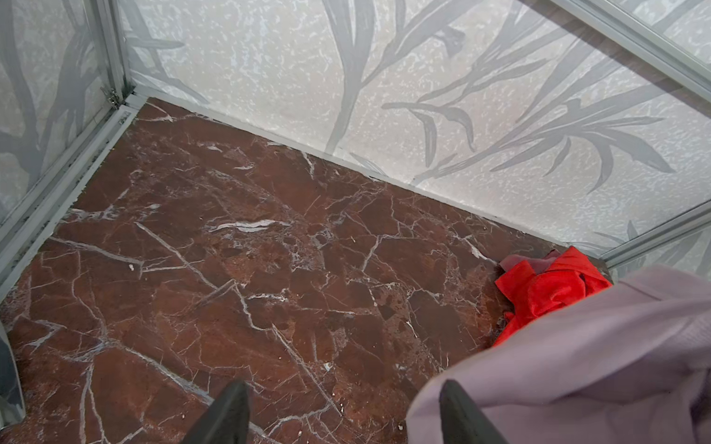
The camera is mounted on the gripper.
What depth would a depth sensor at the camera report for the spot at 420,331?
51.4 centimeters
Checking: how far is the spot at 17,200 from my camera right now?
42.0 centimeters
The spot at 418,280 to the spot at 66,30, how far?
63.3 centimeters
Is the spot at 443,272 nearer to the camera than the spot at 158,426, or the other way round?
the spot at 158,426
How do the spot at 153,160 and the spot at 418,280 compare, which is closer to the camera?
the spot at 153,160
